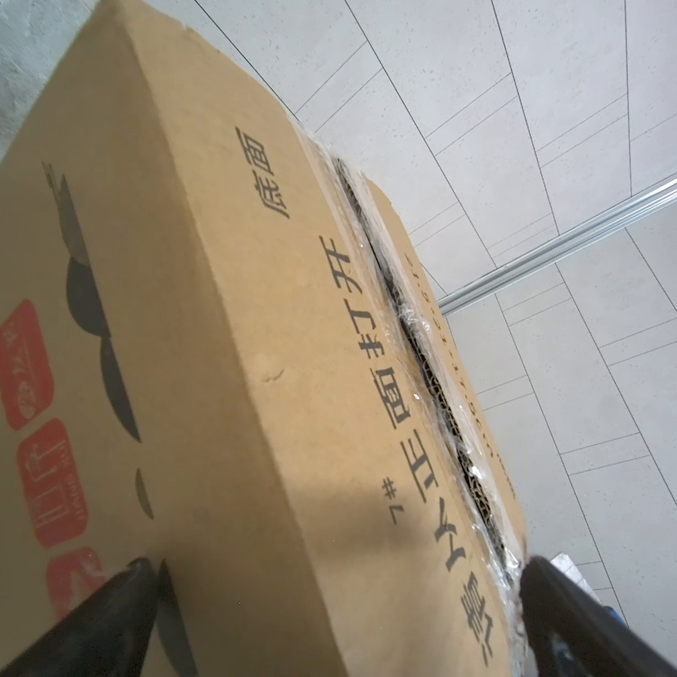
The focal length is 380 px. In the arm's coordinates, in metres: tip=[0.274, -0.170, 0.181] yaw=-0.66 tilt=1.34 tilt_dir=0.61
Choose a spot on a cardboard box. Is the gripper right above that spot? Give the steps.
Cardboard box: pixel (195, 403)
Where the gripper would land: (335, 578)
Gap right in the picture: about -0.045 m
Gap up in the picture: about 0.028 m
Picture right, in the arm's axes = (cos(yaw), sin(yaw)) = (cos(-0.66), sin(-0.66)) = (0.790, -0.613)
Picture up, in the arm's axes = (-sin(yaw), cos(yaw)) = (0.613, 0.790)
Move = gap right * picture right + gap up * picture up = -0.045 * (0.790, -0.613) + 0.028 * (0.613, 0.790) = (-0.018, 0.050) m
Target = tip + move = (0.274, -0.170) + (-0.018, 0.050) = (0.256, -0.120) m
Length of the move = sqrt((-0.018)^2 + 0.050^2) = 0.053 m
Lined up (within 0.02 m)? 0.053 >= 0.02, so no
